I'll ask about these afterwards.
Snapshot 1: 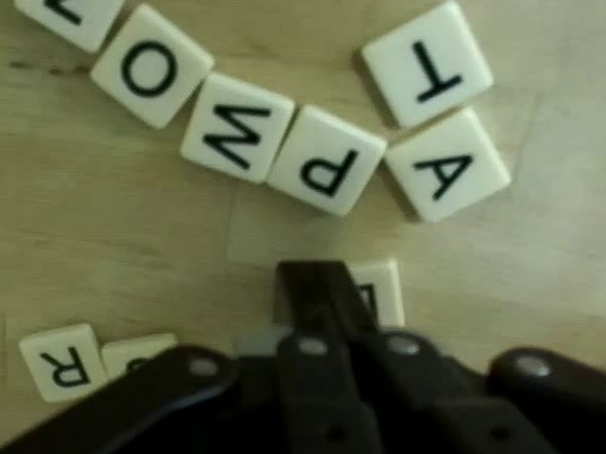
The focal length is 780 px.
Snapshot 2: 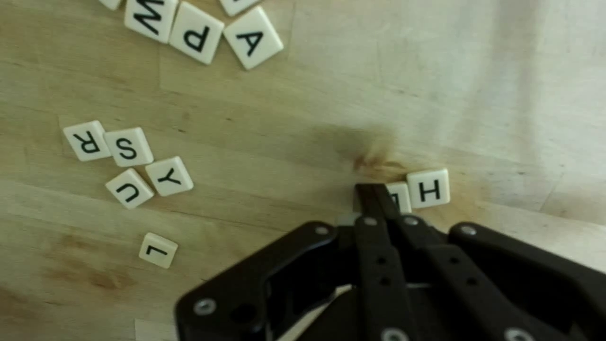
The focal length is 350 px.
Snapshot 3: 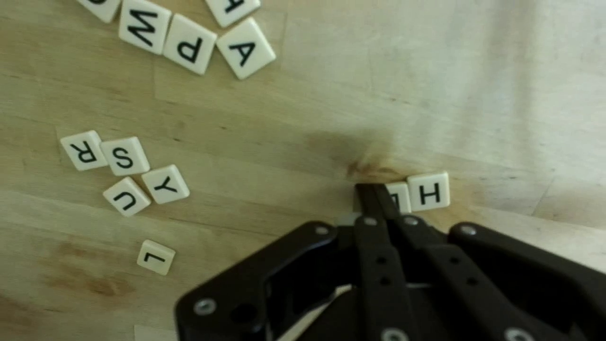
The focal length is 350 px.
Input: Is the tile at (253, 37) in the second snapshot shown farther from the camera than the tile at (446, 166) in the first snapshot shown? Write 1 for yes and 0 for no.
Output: 0
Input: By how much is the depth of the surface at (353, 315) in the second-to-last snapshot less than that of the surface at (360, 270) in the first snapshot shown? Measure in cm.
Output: 9.2 cm
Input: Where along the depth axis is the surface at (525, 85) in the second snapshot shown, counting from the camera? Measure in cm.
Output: Approx. 14.4 cm
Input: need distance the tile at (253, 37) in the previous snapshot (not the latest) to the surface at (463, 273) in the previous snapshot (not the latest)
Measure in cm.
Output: Approx. 11.4 cm
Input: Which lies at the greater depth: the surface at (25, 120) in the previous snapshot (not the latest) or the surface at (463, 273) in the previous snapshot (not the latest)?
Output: The surface at (25, 120) in the previous snapshot (not the latest)
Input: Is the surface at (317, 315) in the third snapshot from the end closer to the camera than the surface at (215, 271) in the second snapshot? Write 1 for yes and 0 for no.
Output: 1
